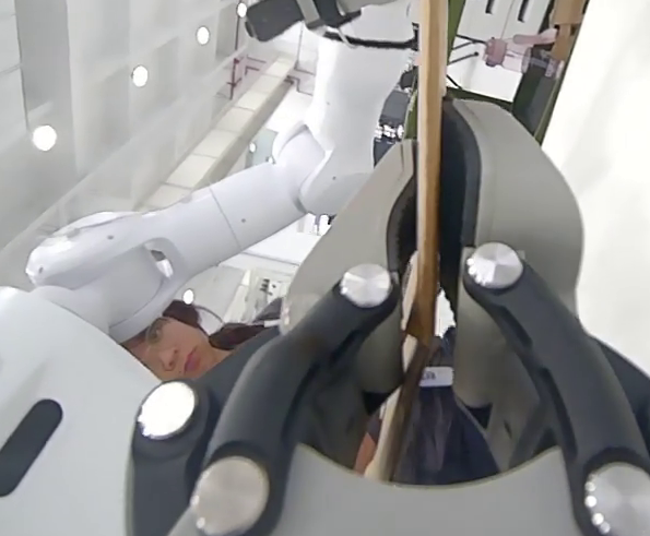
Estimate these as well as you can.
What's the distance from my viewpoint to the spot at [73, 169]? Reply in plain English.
Looks like 574.0 centimetres.

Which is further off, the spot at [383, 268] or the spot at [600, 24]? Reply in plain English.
I'd go with the spot at [600, 24].

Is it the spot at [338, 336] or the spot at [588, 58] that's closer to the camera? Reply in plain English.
The spot at [338, 336] is nearer the lens.

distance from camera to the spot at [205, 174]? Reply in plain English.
Maybe 660.7 centimetres.

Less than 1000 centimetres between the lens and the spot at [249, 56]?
Yes.

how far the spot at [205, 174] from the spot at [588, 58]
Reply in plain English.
My estimate is 636.0 centimetres.

